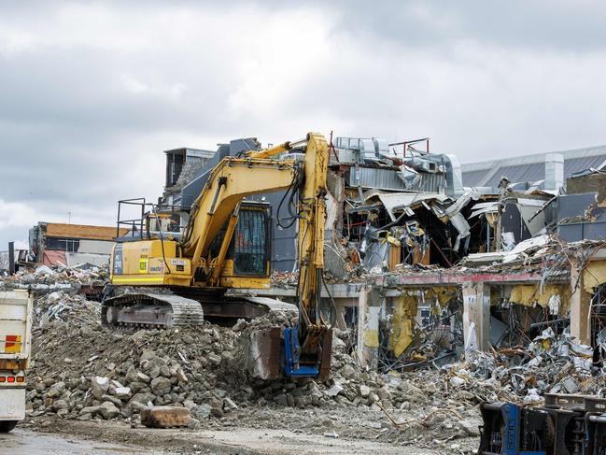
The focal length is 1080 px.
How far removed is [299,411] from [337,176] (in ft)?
91.2

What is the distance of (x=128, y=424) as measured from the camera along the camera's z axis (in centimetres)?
1755

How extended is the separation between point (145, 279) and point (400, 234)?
2124 cm

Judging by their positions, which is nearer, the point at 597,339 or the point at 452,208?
the point at 597,339

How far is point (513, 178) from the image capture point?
5541 cm

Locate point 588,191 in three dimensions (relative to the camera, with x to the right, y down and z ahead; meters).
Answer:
(10.43, -1.33, 39.56)

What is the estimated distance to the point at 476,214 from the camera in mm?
41750

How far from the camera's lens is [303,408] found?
61.5ft

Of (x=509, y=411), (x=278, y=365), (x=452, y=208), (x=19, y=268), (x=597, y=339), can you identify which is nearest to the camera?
(x=509, y=411)

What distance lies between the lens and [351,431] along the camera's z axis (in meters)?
16.7

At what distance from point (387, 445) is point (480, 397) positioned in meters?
6.06

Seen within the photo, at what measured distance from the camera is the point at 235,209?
837 inches

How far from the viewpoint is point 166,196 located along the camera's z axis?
192 feet

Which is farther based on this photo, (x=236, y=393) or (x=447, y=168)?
(x=447, y=168)

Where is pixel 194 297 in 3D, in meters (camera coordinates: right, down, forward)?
(-2.26, 1.46, 22.61)

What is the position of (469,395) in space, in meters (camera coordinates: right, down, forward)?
(3.25, 3.29, 21.22)

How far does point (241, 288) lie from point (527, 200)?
21202 millimetres

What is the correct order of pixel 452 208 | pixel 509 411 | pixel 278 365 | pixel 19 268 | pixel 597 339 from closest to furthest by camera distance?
pixel 509 411 < pixel 278 365 < pixel 597 339 < pixel 452 208 < pixel 19 268

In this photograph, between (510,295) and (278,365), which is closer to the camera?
(278,365)

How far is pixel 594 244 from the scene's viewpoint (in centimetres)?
2573

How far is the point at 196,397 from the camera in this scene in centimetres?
1861

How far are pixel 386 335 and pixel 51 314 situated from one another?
10919mm

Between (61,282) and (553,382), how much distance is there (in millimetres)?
23625
